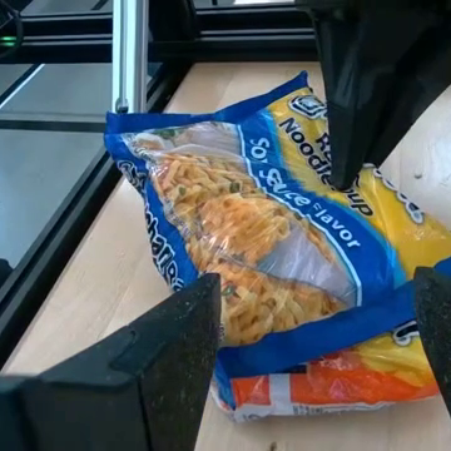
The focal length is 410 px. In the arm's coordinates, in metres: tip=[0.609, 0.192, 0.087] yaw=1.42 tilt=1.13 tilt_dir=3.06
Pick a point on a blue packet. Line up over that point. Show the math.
Blue packet: at (249, 214)
Going straight down, the gripper lands at: (324, 371)
Offset right in the image ≈ -0.022 m
Offset up in the image ≈ 0.042 m
Image right, in the arm's axes = (cos(yaw), sin(yaw)) = (cos(1.42), sin(1.42)) = (0.150, 0.989)
Image up, in the arm's axes = (-sin(yaw), cos(yaw)) = (-0.989, 0.150)
Move = offset right · image right + offset up · image up = -0.022 · (0.150, 0.989) + 0.042 · (-0.989, 0.150) = (-0.045, -0.015) m
Goal = tip + move = (0.609, 0.192) + (-0.045, -0.015) = (0.564, 0.177) m
Distance to move = √((-0.045)² + (-0.015)²) = 0.047 m
Lined up already (within 0.02 m)? 0.047 ≥ 0.02, so no
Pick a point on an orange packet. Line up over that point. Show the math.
Orange packet: at (301, 388)
Going straight down, the gripper lands at: (324, 371)
Offset right in the image ≈ -0.009 m
Offset up in the image ≈ -0.004 m
Image right, in the arm's axes = (cos(yaw), sin(yaw)) = (cos(1.42), sin(1.42)) = (0.150, 0.989)
Image up, in the arm's axes = (-sin(yaw), cos(yaw)) = (-0.989, 0.150)
Move = offset right · image right + offset up · image up = -0.009 · (0.150, 0.989) + (-0.004) · (-0.989, 0.150) = (0.003, -0.010) m
Goal = tip + move = (0.609, 0.192) + (0.003, -0.010) = (0.612, 0.182) m
Distance to move = √(0.003² + (-0.010)²) = 0.010 m
Lined up already (within 0.02 m)? 0.010 < 0.02, so yes
